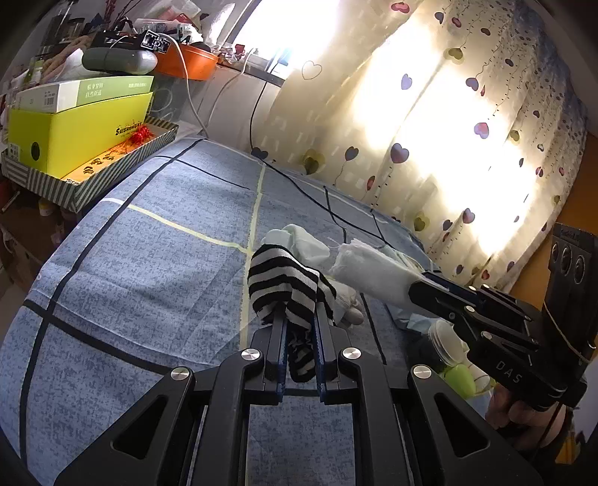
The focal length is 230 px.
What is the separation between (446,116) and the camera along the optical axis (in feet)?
1.74

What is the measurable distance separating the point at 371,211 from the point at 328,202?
7.12 inches

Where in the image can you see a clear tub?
[445,337]

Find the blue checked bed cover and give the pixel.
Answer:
(150, 269)

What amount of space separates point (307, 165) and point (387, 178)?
0.914ft

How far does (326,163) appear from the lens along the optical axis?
0.59 m

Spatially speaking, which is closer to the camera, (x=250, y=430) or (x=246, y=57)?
(x=250, y=430)

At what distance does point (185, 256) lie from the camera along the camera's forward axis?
0.21m

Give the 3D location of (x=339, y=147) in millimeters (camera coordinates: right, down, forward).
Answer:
(112, -278, 566)

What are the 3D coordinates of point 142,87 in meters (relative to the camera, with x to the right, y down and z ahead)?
(-0.274, -0.289, 0.257)

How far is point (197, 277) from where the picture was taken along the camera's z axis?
199 mm

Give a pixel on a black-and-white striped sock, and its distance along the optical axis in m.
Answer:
(284, 280), 0.111 m

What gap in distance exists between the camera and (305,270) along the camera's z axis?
11.8 cm

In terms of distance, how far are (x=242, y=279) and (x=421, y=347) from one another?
0.24m

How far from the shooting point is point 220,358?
6.12 inches

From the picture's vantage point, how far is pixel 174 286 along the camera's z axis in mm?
177

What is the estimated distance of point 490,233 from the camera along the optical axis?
2.467 feet

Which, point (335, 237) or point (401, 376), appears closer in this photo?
point (401, 376)

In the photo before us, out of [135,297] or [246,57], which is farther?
[246,57]

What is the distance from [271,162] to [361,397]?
591 mm

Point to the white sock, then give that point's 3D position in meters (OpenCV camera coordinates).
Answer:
(370, 273), at (0.053, 0.016, 0.160)
